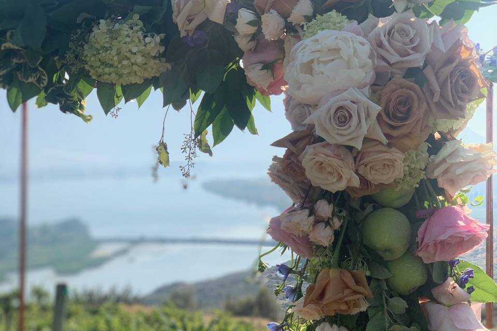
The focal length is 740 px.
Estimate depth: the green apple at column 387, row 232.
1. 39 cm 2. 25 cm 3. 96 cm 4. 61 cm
3
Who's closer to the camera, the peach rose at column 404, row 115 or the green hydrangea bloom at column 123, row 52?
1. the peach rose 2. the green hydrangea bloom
1
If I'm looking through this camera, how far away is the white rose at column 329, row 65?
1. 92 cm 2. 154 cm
1
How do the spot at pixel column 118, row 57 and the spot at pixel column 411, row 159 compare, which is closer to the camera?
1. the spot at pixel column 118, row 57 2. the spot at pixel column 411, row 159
2
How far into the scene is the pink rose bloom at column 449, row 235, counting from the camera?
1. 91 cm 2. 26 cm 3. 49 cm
1
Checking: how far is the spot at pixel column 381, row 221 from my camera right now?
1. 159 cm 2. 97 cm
2
